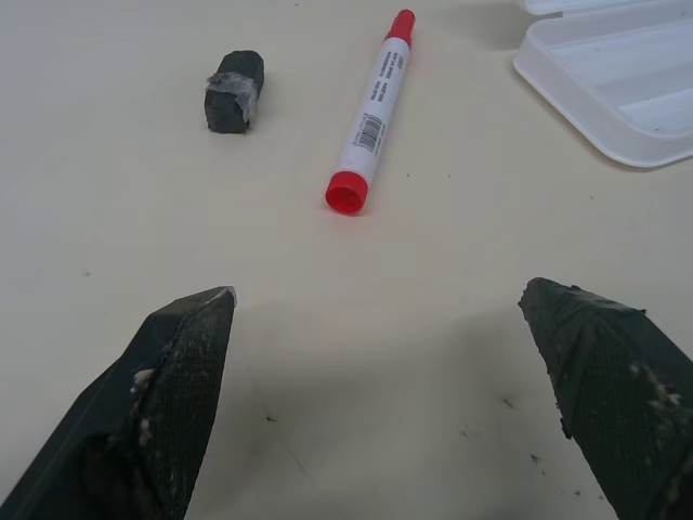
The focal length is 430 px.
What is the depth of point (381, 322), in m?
0.130
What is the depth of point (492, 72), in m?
0.212
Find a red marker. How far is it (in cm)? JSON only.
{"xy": [375, 107], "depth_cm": 16.8}
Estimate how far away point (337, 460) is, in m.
0.108
